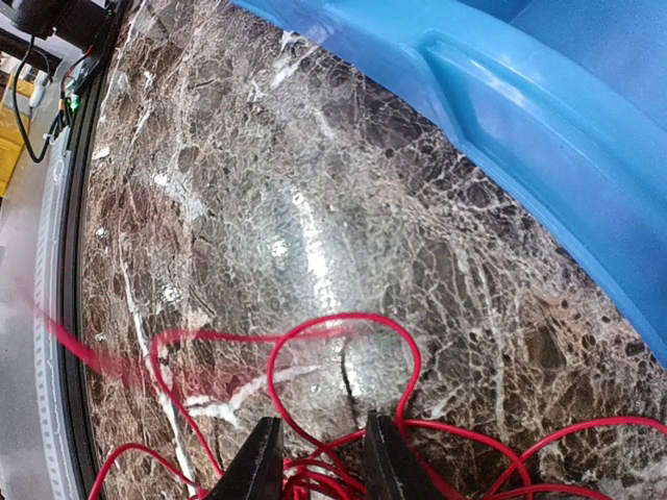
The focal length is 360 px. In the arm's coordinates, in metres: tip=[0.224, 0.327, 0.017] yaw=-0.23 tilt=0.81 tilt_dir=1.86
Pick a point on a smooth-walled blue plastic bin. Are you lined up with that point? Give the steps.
Smooth-walled blue plastic bin: pixel (547, 89)
Going straight down, the gripper lands at: (340, 424)
Error right in the image ≈ 0.061 m
Error up in the image ≈ 0.059 m
Image right, in the arm's axes = (cos(yaw), sin(yaw)) = (cos(-0.23), sin(-0.23)) = (0.974, -0.228)
Image up, in the arm's axes = (-sin(yaw), cos(yaw)) = (0.228, 0.974)
Move = error right * image right + error up * image up = 0.061 * (0.974, -0.228) + 0.059 * (0.228, 0.974) = (0.073, 0.044) m
New position = tip + move = (0.224, 0.327) + (0.073, 0.044) = (0.297, 0.371) m
Length of the move = sqrt(0.073^2 + 0.044^2) = 0.085 m
Lined up (within 0.02 m)? 0.085 >= 0.02, so no
